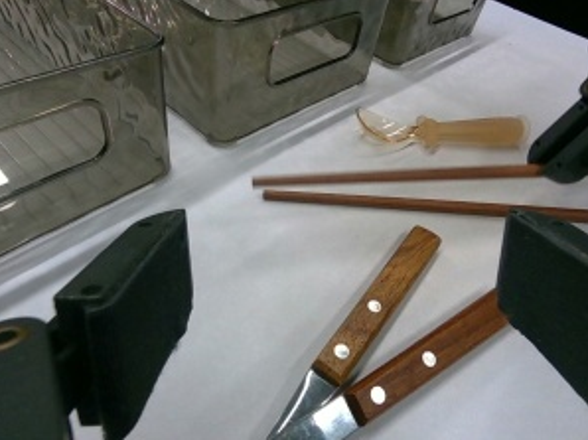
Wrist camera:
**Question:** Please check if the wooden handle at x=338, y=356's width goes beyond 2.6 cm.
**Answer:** nope

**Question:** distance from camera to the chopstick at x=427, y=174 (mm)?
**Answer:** 265 mm

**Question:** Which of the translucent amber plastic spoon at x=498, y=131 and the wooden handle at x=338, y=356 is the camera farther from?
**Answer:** the translucent amber plastic spoon

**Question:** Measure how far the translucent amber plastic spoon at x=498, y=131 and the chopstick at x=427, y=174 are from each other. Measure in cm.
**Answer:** 7.1 cm

